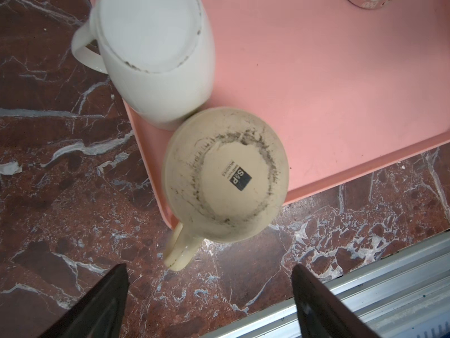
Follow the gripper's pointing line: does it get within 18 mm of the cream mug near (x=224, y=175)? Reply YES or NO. NO
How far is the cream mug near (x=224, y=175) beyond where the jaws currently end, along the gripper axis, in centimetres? 4.0
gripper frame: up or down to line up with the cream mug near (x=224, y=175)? up
